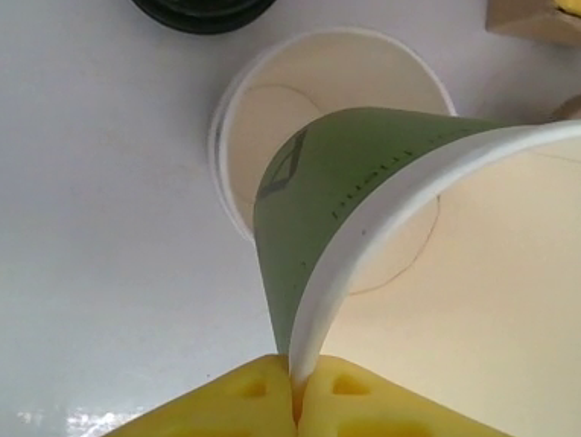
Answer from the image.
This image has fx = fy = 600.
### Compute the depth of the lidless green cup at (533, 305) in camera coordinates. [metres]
~0.150 m

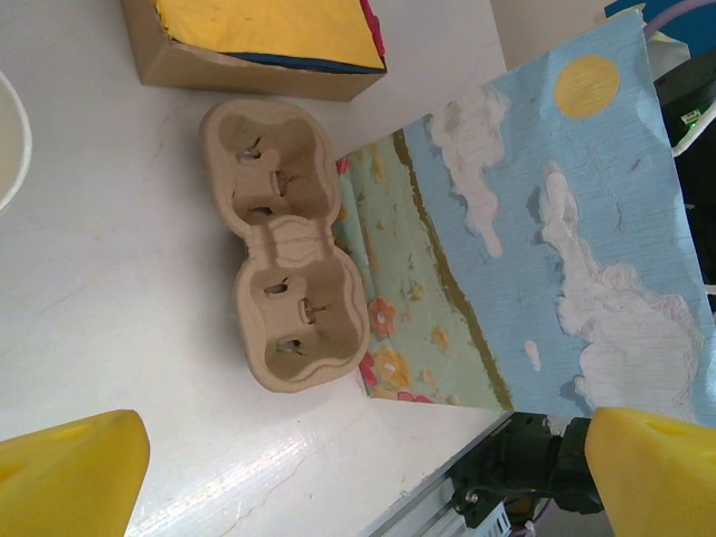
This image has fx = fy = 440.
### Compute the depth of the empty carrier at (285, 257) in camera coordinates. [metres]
~0.315 m

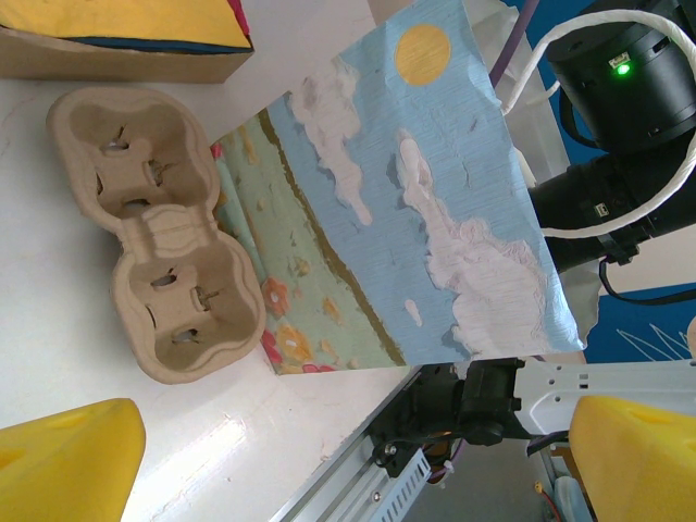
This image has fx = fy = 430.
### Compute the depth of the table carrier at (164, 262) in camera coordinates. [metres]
~0.304 m

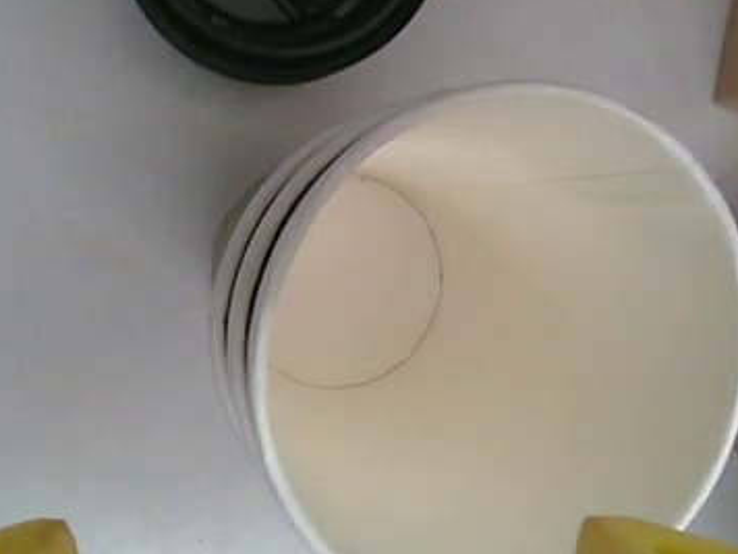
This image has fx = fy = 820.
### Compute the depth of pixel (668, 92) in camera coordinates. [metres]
~0.301 m

